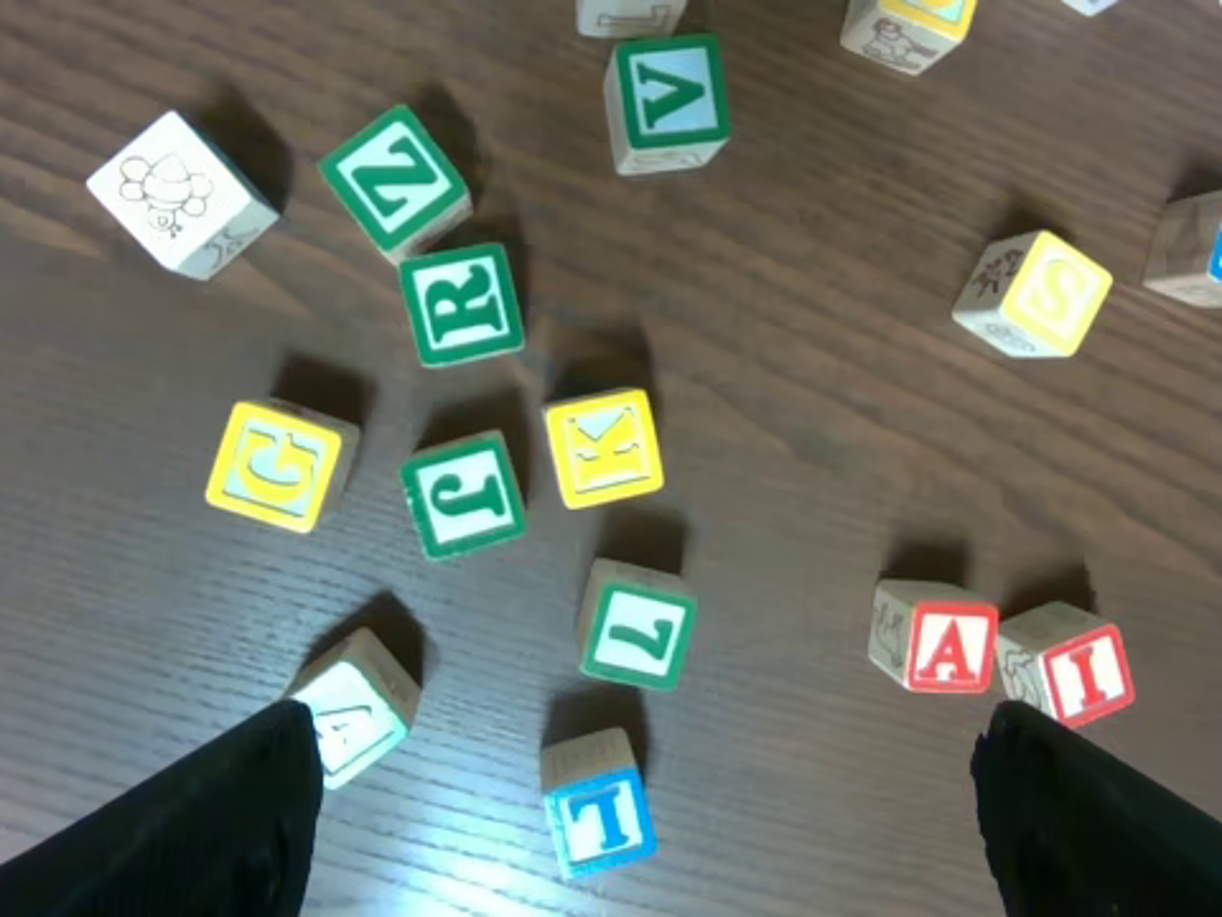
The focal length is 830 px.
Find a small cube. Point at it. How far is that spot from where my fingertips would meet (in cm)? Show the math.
Where the fingertips would meet: pixel (634, 752), depth ≈ 9.5 cm
Small cube: pixel (599, 818), depth ≈ 24.9 cm
Ahead = object depth - fingertip depth = 24.9 - 9.5 = 15.4 cm
Right of the fingertips ≈ -1.2 cm
Down from the fingertips ≈ 7.5 cm
Straight-line distance = √(ahead² + right² + down²) = √(15.4² + (-1.2)² + 7.5²) = 17.2 cm
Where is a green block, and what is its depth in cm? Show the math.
Pixel: (459, 281)
Edge pixels: (450, 252), (474, 359)
Size in pixels = √((474 - 450)² + (359 - 252)²) = 110 px
True size ≈ 3.0 cm
Depth = focal length · true size / size in pixels = 830 · 3.0 / 110 = 22.6 cm
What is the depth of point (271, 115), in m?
0.24
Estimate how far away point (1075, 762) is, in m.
0.08
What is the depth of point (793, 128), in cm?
26.7
